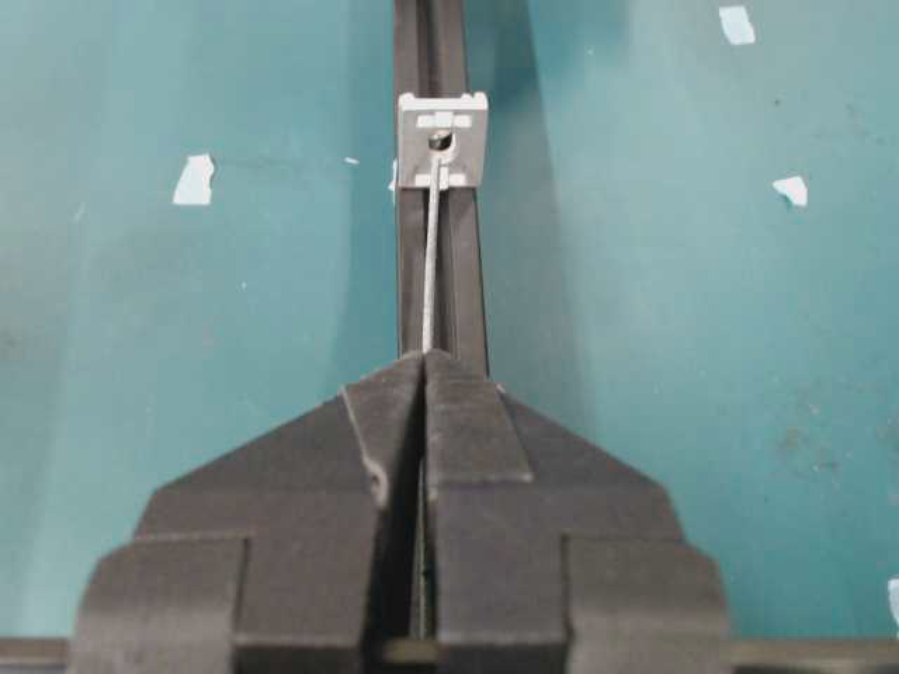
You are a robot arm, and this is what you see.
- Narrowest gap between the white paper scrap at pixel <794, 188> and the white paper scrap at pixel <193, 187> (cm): 17
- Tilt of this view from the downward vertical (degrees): 31
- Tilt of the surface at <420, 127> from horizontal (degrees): 89
